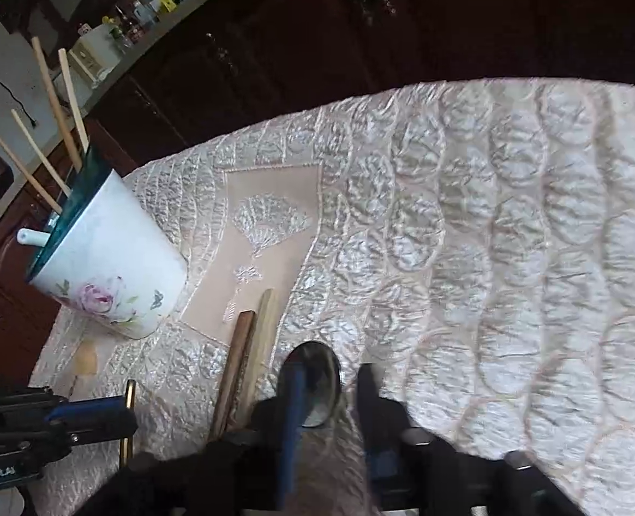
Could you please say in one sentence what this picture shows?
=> A robot gripper reaches over a table with a pale, textured cloth, where a floral cup of sticks stands near some wooden sticks and a shiny metal spoon-like object.
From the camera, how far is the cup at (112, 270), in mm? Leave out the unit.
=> 204
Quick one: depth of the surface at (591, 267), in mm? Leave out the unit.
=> 107
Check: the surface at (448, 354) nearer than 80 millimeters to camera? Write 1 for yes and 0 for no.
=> 0
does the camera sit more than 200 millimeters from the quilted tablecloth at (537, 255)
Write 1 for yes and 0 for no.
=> 0
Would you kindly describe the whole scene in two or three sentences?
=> A table covered with a shiny, pale quilted cloth fills most of the view, with dark wooden cabinets and a counter holding various items behind it. On the left stands a white container with a rose design and a green inside, holding several thin sticks. Dark gripper fingers come in from the bottom, near wooden sticks and a shiny metal object lying on the cloth.
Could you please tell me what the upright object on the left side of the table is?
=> A white floral cup holding sticks
